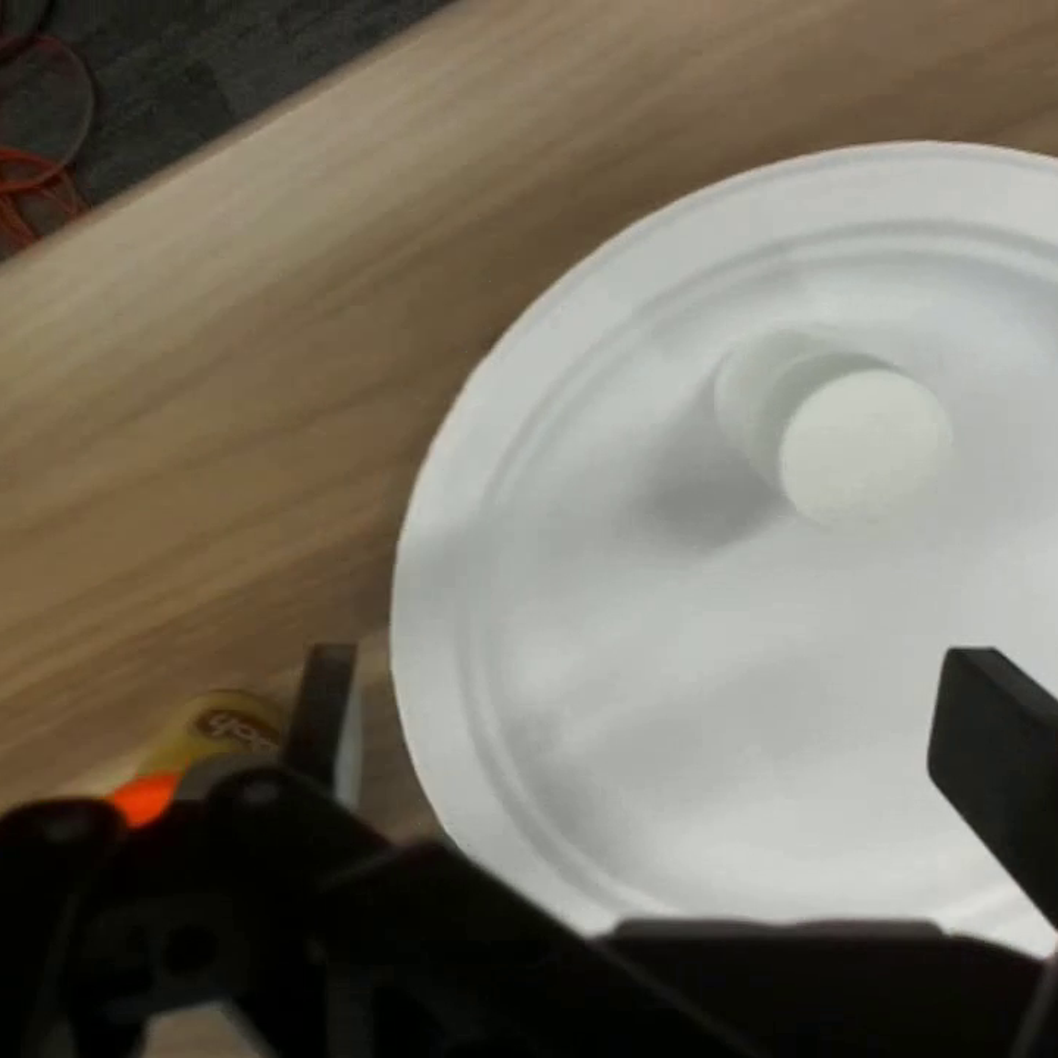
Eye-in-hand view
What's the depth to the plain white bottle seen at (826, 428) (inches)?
7.8 in, roughly.
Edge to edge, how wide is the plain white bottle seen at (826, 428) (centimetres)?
Roughly 3.0 cm.
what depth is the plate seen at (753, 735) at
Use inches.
11.1 in.
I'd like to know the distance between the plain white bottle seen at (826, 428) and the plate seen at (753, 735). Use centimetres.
~11.1 cm
